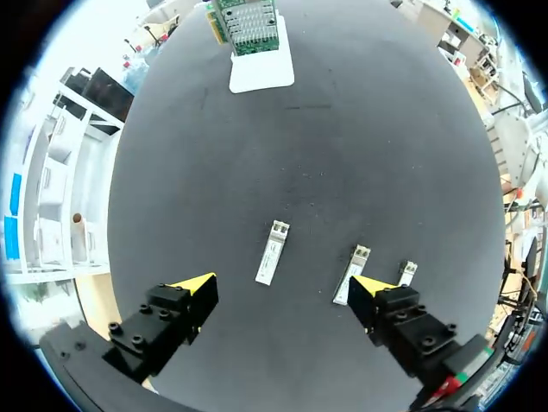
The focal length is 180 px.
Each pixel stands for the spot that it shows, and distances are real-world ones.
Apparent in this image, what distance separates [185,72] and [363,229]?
342 millimetres

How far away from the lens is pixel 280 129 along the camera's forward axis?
0.572 feet

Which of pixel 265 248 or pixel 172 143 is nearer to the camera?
pixel 265 248

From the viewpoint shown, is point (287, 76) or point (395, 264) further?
point (287, 76)

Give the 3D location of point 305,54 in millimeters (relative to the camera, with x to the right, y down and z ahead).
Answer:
(41, -214, 188)

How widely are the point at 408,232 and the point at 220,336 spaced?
22.2 cm

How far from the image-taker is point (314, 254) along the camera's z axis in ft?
0.501

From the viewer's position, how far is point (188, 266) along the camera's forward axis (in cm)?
16.7

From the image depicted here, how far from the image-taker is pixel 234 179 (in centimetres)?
17.4

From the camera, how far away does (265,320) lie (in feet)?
0.488

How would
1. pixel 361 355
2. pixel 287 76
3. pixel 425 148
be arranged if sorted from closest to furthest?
pixel 361 355, pixel 425 148, pixel 287 76

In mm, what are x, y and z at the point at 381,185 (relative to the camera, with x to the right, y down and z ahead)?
(103, -21, 153)

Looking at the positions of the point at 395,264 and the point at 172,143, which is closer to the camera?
the point at 395,264

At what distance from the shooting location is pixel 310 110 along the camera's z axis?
174 mm

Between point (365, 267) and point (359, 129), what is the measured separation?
5.43 inches

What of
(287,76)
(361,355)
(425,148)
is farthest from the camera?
(287,76)

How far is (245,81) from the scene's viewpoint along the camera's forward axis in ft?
0.620

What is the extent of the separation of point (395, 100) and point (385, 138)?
0.071 metres

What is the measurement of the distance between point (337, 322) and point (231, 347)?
4.52 inches

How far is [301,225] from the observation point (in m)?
0.158

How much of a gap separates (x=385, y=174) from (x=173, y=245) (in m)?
0.232

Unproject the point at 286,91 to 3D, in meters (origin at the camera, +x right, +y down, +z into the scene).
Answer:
(0.014, -0.134, 0.181)

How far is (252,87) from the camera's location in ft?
0.611
